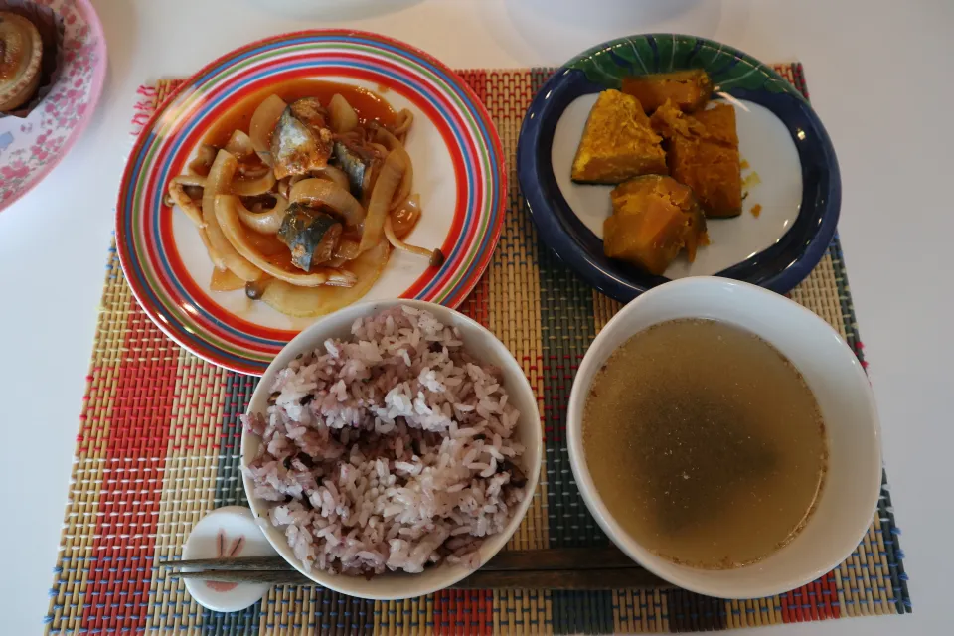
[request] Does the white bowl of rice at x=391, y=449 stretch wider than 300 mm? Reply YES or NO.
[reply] NO
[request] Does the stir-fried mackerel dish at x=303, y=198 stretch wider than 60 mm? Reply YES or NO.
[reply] YES
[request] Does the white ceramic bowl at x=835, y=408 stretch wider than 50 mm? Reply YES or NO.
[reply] YES
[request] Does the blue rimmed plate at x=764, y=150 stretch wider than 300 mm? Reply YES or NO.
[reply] NO
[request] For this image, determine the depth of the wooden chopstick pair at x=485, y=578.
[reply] about 11.2 in
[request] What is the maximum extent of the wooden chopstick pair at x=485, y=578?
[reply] about 8.4 in
